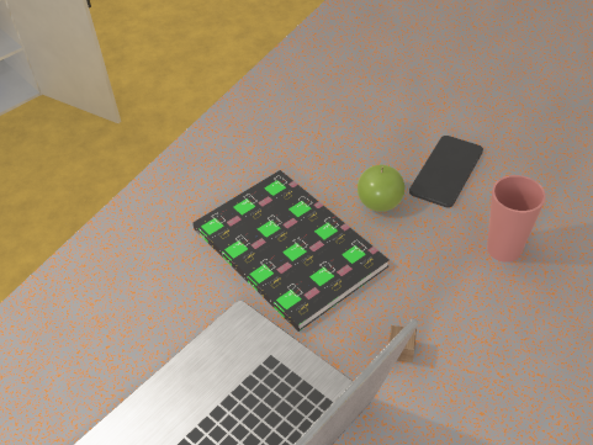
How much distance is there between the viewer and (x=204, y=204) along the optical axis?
1.16 meters

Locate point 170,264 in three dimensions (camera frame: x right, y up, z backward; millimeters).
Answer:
(-183, -61, -1082)

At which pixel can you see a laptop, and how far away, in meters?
(212, 436), 0.883 meters

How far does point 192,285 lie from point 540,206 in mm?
485

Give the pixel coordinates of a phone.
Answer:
[446, 171]

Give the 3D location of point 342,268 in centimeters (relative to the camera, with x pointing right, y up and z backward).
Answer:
(6.4, -6.4, -104.4)

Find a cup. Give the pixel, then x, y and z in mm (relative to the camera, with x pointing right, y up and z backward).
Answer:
(512, 222), at (286, 0, -986)

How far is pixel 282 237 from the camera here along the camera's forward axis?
1.09 m

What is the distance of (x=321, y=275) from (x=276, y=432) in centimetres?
24.1

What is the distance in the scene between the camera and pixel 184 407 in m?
0.91

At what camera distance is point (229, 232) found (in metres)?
1.10

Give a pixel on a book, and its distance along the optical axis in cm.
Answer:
(291,248), 107.3 cm

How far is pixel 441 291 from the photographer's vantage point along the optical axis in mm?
1029

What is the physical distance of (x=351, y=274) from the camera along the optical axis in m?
1.04

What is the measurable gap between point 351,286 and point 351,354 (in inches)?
3.95

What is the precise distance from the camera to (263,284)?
1031 millimetres

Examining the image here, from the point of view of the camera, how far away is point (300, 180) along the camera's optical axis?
1.19 m
